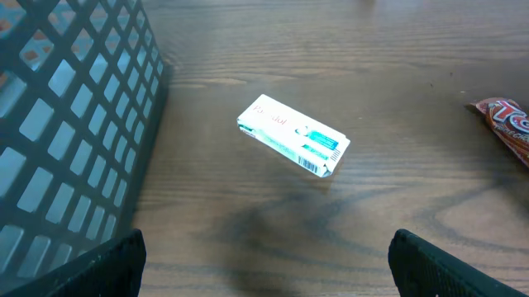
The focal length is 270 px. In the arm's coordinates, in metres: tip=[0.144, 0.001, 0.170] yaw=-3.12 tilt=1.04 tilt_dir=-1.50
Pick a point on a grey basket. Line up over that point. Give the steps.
Grey basket: at (83, 90)
Spot straight below the gripper: (282, 292)
Error right in the picture ≈ -0.142 m
Error up in the picture ≈ 0.123 m
Picture right, in the arm's axes = (cos(yaw), sin(yaw)) = (cos(-3.12), sin(-3.12)) = (-1.000, -0.022)
Picture up, in the arm's axes = (-sin(yaw), cos(yaw)) = (0.022, -1.000)
Move = error right × picture right + error up × picture up = -0.142 × (-1.000, -0.022) + 0.123 × (0.022, -1.000) = (0.145, -0.120) m
Target = tip + move = (0.144, 0.001) + (0.145, -0.120) = (0.289, -0.119) m
Distance to move = √(0.145² + (-0.120)²) = 0.188 m
Lined up before moving (within 0.02 m)? 0.188 ≥ 0.02, so no
